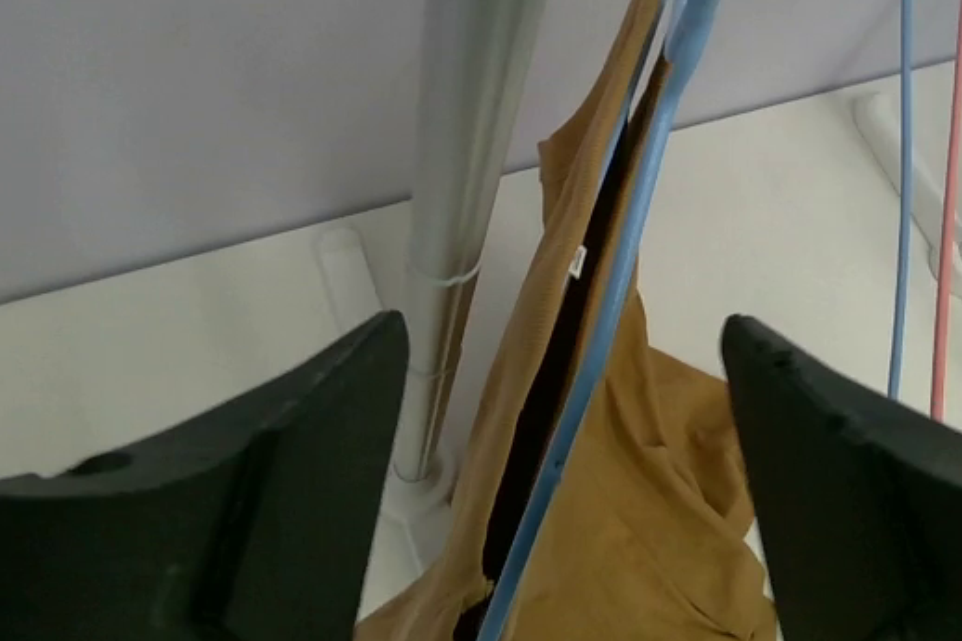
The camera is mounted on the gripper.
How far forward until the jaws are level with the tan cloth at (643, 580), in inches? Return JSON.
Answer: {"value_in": 2.0}
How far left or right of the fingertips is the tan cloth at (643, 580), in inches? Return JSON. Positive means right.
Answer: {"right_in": 1.7}
